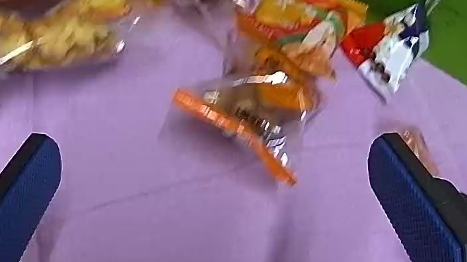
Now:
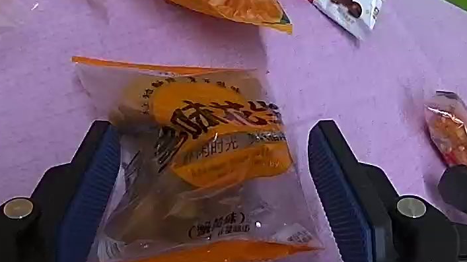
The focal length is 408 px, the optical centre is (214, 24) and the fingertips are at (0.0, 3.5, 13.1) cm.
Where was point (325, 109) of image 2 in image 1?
[357, 142]
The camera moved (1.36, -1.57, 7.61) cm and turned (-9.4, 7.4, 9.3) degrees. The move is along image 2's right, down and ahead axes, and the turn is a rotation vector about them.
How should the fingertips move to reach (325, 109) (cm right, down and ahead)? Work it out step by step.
Same point in image 1: (357, 142)
Lens distortion: too large to triangulate
Estimated depth ~ 15.8 cm
Right of the camera ~ 4.5 cm
Down from the camera ~ 3.5 cm
From the fingertips = (right, down, depth) - fingertips = (4.5, 3.5, 15.8) - (0.0, 3.5, 13.1) = (4.5, 0.0, 2.7) cm
Is that point where the fingertips would close? no
